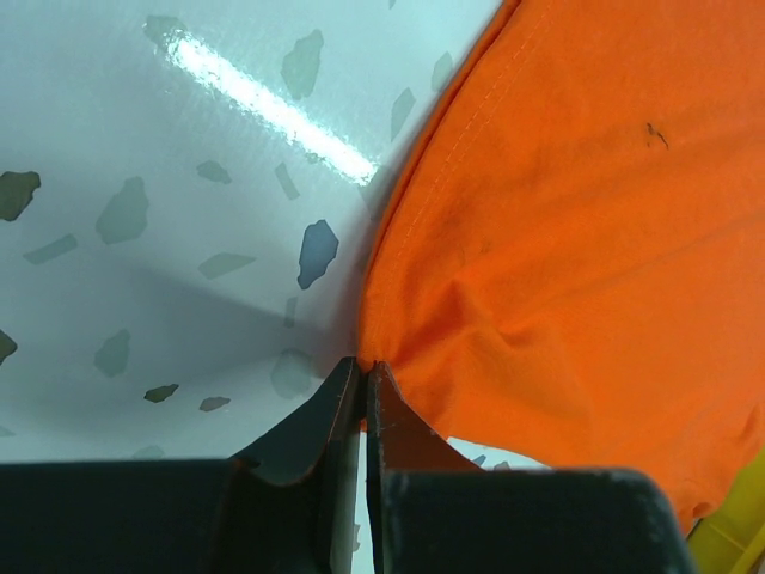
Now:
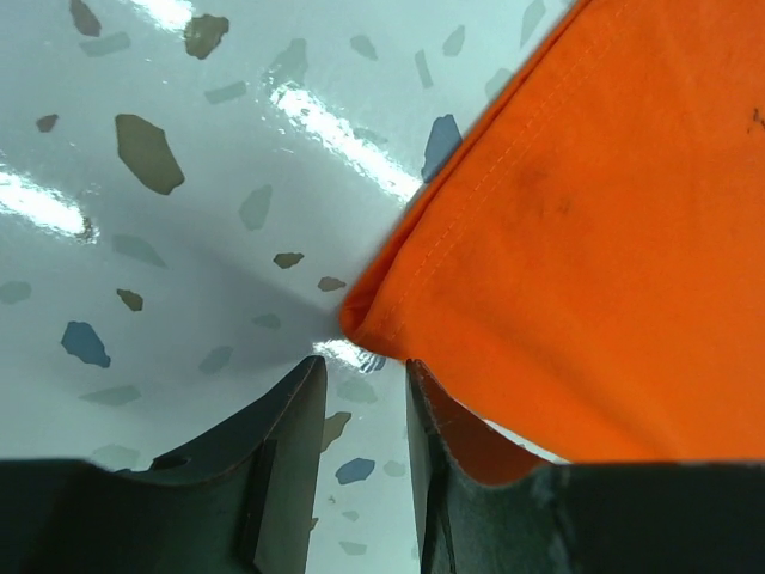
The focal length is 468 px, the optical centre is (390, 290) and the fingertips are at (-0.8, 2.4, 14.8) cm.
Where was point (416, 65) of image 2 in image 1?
[278, 179]
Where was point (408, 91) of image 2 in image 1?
[271, 206]
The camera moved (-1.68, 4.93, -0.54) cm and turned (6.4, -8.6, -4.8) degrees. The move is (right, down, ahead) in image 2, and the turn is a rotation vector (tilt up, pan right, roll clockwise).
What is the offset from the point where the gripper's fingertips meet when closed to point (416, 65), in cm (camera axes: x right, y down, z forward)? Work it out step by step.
Same point in image 1: (278, 179)
Lens distortion: small
Corrected for the turn = (278, 179) rotated by (-6.4, 8.6, 4.8) degrees = (359, 229)
Parallax in y = 229 - 65 = 164 px
Pixels from centre = 229 - 290 = -61 px
Depth = (focal length × move down - pixels from centre × move ahead) / parallax = (468 × 4.93 - (-61) × (-0.54)) / 164 = (2307.24 - 32.94) / 164 = 2274.3 / 164 = 13.9 cm
Right of the camera = (x - centre x) × depth / focal length = (416 - 390) × 13.9 / 468 = 0.8 cm
Down from the camera = (y - centre y) × depth / focal length = (65 - 290) × 13.9 / 468 = -6.7 cm
From the fingertips = (right, down, depth) - fingertips = (0.8, -6.7, 13.9) - (-0.8, 2.4, 14.8) = (1.6, -9.1, -0.9) cm
Would the fingertips close on that exact spot? no
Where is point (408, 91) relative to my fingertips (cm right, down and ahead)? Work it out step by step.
Same point in image 1: (271, 206)
Lens distortion: small
Corrected for the turn = (271, 206) rotated by (-6.4, 8.6, 4.8) degrees = (350, 254)
Parallax in y = 254 - 91 = 163 px
Pixels from centre = 254 - 290 = -36 px
Depth = (focal length × move down - pixels from centre × move ahead) / parallax = (468 × 4.93 - (-36) × (-0.54)) / 163 = (2307.24 - 19.44) / 163 = 2287.8 / 163 = 14.0 cm
Right of the camera = (x - centre x) × depth / focal length = (408 - 390) × 14.0 / 468 = 0.5 cm
Down from the camera = (y - centre y) × depth / focal length = (91 - 290) × 14.0 / 468 = -6.0 cm
From the fingertips = (right, down, depth) - fingertips = (0.5, -6.0, 14.0) - (-0.8, 2.4, 14.8) = (1.3, -8.4, -0.8) cm
Would the fingertips close on that exact spot? no
